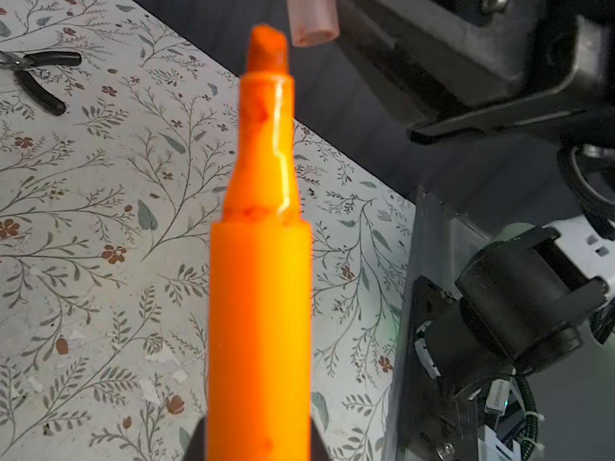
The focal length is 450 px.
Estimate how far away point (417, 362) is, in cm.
40.4
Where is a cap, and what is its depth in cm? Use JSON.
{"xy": [306, 9], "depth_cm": 13.8}
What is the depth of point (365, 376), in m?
0.379
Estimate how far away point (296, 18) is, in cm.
14.0
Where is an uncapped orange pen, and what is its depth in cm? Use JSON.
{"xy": [259, 303], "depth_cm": 5.7}
